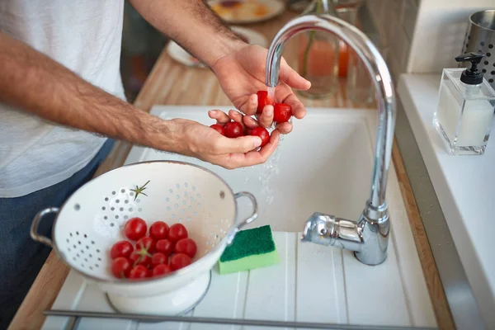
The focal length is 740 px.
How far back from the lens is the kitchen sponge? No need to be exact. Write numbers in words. nine hundred eighty-five millimetres
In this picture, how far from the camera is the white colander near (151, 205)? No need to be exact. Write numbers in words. one thousand twenty-seven millimetres
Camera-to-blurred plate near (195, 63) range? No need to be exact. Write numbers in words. one thousand five hundred fifty-five millimetres
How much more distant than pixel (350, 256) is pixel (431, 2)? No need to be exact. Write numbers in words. one hundred sixty-seven millimetres
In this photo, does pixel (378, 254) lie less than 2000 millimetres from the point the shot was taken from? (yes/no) yes
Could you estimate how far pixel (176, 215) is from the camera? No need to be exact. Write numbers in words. one thousand twenty-two millimetres
